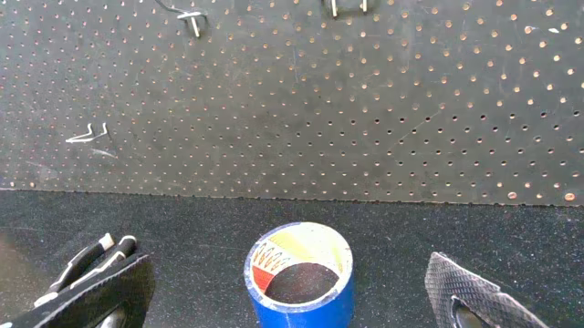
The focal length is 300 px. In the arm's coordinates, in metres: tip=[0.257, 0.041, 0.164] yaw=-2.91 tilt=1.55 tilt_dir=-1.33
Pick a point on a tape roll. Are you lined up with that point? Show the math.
Tape roll: pixel (298, 261)
Where the gripper would land if it went straight down: below the image
Error right in the image ≈ -0.016 m
Error up in the image ≈ 0.138 m
Image right, in the arm's axes = (cos(yaw), sin(yaw)) = (cos(-2.91), sin(-2.91)) = (-0.973, -0.230)
Image up, in the arm's axes = (-sin(yaw), cos(yaw)) = (0.230, -0.973)
Move = error right * image right + error up * image up = -0.016 * (-0.973, -0.230) + 0.138 * (0.230, -0.973) = (0.047, -0.131) m
New position = tip + move = (0.257, 0.041) + (0.047, -0.131) = (0.304, -0.090) m
Length of the move = sqrt(0.047^2 + (-0.131)^2) = 0.139 m
Lined up (within 0.02 m)? 0.139 >= 0.02, so no
